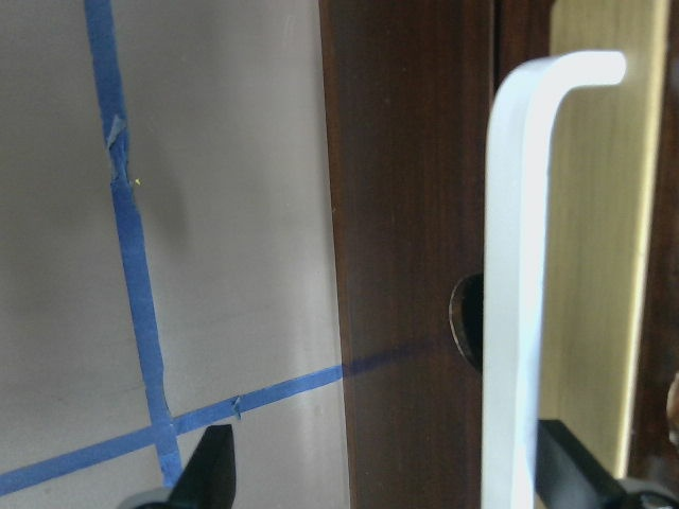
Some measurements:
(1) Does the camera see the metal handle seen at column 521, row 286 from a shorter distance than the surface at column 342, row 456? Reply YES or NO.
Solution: YES
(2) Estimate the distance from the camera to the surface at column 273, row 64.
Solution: It's about 23.7 cm away.
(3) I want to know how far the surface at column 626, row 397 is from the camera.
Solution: I'd estimate 12.9 cm.
